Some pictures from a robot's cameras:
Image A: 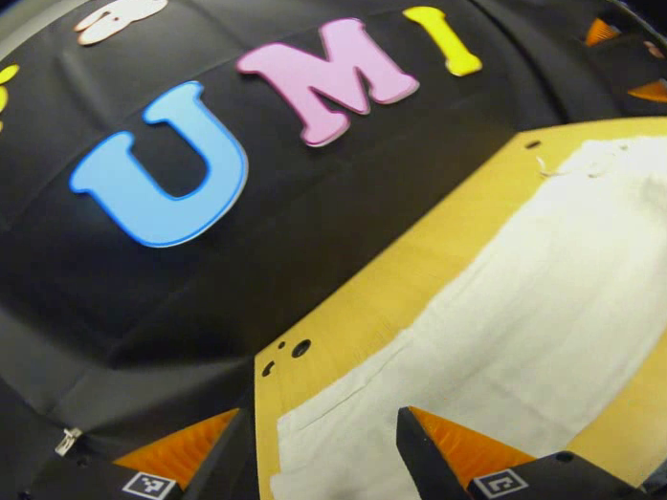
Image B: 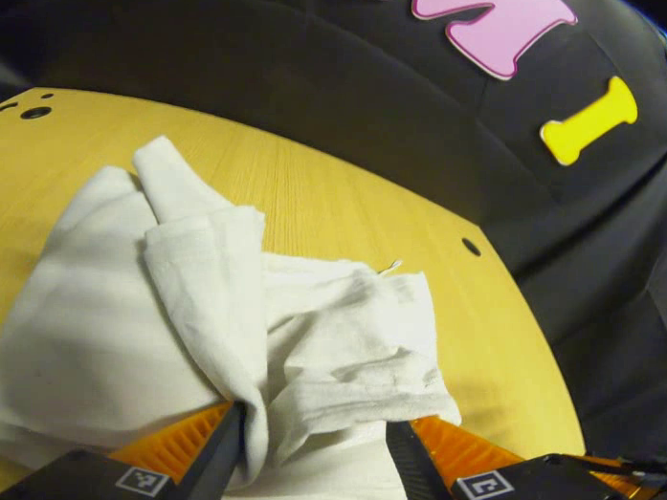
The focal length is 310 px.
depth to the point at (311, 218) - 38cm
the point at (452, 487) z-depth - 6cm
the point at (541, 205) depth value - 59cm
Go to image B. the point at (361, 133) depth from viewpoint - 48cm
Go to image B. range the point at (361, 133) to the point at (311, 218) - 22cm
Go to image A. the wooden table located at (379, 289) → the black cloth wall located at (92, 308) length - 63cm
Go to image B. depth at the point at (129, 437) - 10cm
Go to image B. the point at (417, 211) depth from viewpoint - 56cm
